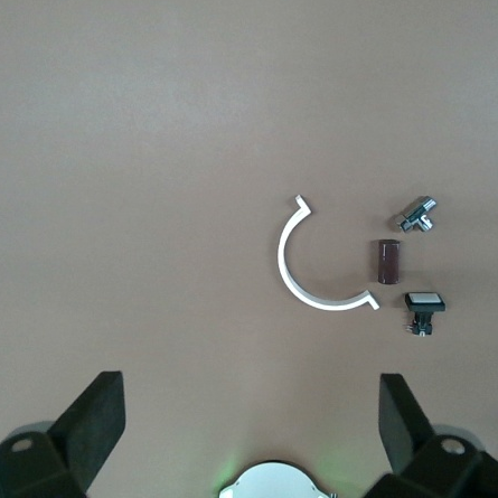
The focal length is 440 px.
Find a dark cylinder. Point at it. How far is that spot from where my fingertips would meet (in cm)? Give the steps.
Where the fingertips would meet: at (251, 398), depth ~ 16.4 cm
Dark cylinder: at (388, 273), depth ~ 61.8 cm
Ahead = object depth - fingertip depth = 61.8 - 16.4 = 45.4 cm
Right of the fingertips ~ 16.7 cm
Down from the fingertips ~ -0.6 cm
Total distance = sqrt(ahead**2 + right**2 + down**2) = sqrt(45.4**2 + 16.7**2 + (-0.6)**2) = 48.4 cm
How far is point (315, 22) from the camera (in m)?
0.579
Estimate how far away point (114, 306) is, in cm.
67.9
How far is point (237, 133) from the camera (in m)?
0.614
